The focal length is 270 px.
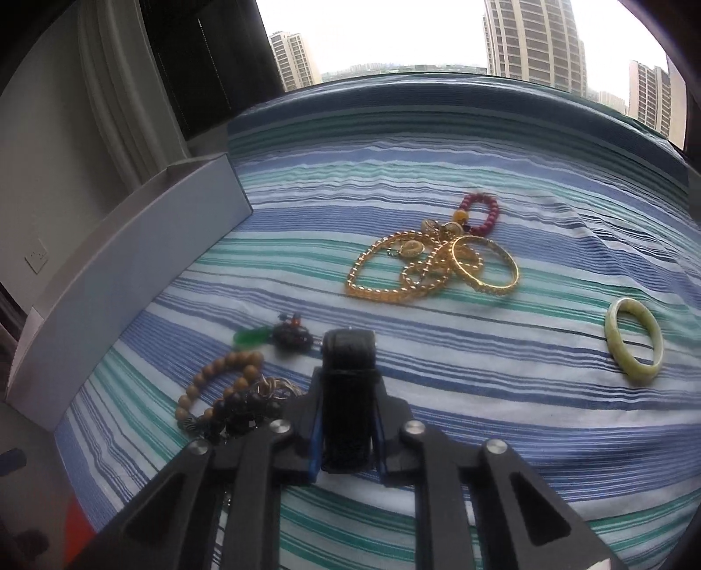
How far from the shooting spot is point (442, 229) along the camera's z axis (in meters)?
0.242

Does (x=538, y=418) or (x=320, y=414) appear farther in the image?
(x=538, y=418)

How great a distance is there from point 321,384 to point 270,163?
1.778 ft

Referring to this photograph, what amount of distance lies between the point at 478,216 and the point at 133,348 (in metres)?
0.406

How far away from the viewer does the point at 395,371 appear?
16.8 cm

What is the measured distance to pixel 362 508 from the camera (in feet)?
0.381

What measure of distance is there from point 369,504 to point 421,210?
27.6 centimetres

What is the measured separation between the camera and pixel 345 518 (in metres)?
0.113

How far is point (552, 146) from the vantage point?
36.7 cm

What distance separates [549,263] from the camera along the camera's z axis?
198 mm

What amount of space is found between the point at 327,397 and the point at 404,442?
0.115 feet

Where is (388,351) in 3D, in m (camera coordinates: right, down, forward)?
(0.029, 0.034, 0.179)

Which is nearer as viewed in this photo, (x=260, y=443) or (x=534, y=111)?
(x=260, y=443)

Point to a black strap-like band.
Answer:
[349, 395]

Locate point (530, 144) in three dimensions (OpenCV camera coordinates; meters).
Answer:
(0.379, -0.321, 0.389)

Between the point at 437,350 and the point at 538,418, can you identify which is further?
the point at 437,350

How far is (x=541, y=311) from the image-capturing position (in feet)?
0.555

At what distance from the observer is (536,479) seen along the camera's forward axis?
47 millimetres
